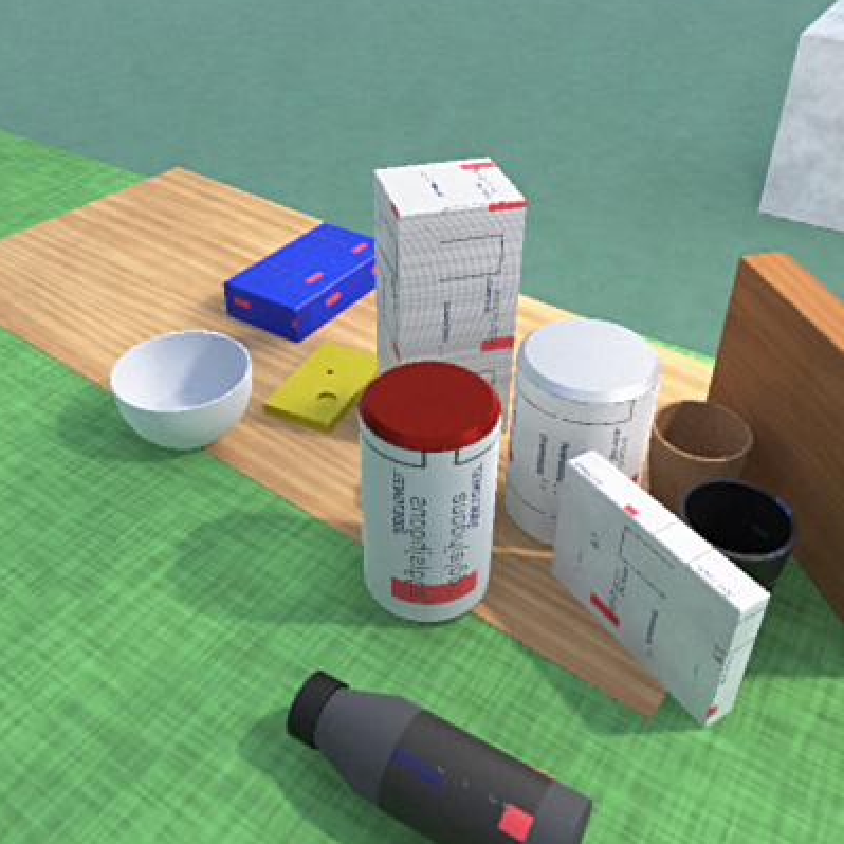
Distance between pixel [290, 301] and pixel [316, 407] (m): 0.102
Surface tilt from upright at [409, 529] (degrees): 0
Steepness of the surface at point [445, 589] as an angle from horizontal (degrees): 90
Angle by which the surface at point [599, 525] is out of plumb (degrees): 0
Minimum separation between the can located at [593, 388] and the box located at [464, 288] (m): 0.035
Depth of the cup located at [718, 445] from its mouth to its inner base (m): 0.051
